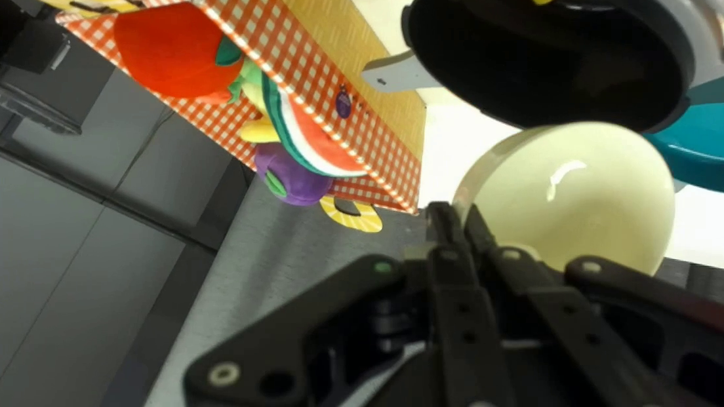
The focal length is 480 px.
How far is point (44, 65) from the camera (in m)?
1.57
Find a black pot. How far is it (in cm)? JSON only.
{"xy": [550, 65], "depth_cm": 26.2}
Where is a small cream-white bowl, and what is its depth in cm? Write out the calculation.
Pixel: (582, 191)
Edges: (456, 193), (675, 200)
Size in pixels = sqrt((675 - 456)**2 + (200 - 193)**2) = 219 px
True size ~ 7.8 cm
Depth = focal length * true size / size in pixels = 480 * 7.8 / 219 = 17.1 cm
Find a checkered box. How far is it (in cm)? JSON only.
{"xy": [326, 65], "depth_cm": 33.2}
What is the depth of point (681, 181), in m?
0.37
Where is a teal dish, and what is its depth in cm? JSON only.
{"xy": [719, 144], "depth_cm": 34.8}
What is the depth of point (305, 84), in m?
0.31
